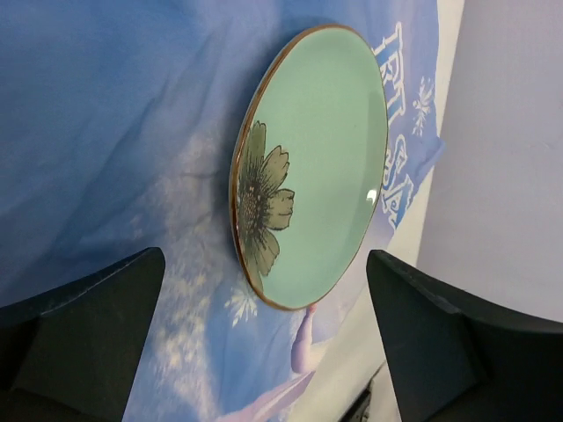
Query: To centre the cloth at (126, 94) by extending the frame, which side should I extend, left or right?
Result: left
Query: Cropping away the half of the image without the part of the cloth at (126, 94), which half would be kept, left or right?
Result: left
